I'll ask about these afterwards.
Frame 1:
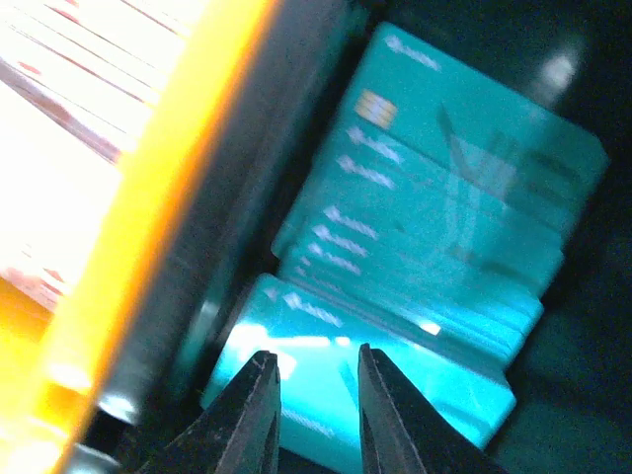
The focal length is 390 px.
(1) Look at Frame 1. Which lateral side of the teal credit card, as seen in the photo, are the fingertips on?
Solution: Left
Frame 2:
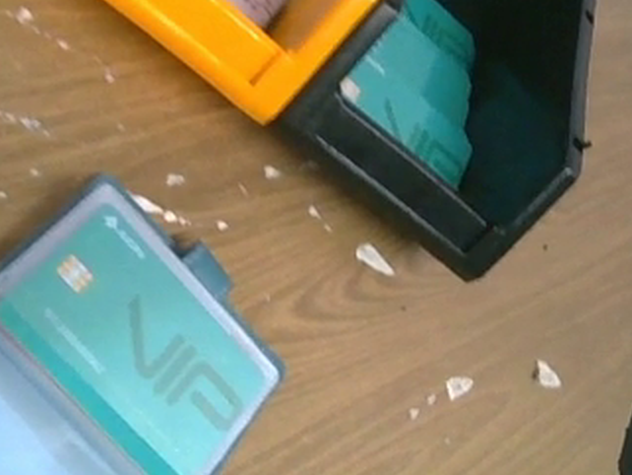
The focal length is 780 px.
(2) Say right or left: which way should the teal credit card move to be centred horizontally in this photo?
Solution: Right
